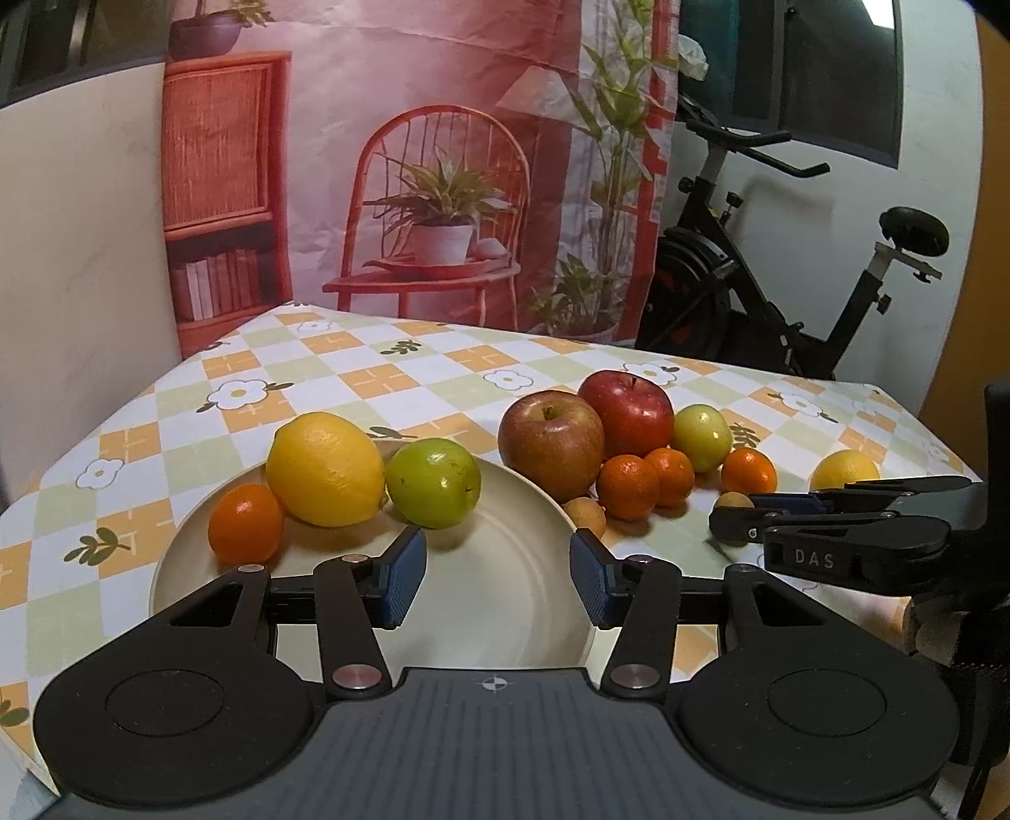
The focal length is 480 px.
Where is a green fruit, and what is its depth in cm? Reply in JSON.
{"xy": [433, 479], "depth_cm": 23.7}
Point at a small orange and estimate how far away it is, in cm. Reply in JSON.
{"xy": [247, 519], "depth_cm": 20.4}
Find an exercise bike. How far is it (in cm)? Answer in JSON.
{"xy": [689, 317], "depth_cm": 142.3}
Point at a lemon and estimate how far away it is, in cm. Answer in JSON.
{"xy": [324, 468], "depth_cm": 22.3}
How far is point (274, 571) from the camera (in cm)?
21.5
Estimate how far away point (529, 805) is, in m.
0.04
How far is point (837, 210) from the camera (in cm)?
112.7
